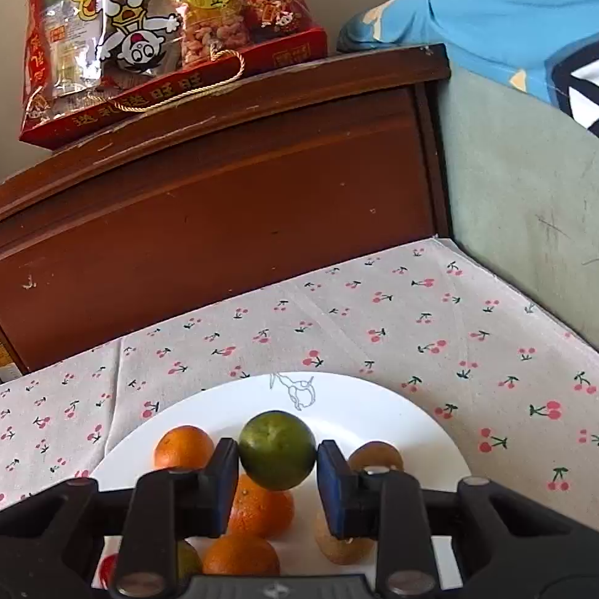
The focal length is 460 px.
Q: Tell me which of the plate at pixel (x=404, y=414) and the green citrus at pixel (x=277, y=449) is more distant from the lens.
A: plate
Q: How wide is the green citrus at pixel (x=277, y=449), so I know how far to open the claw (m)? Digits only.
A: 0.025
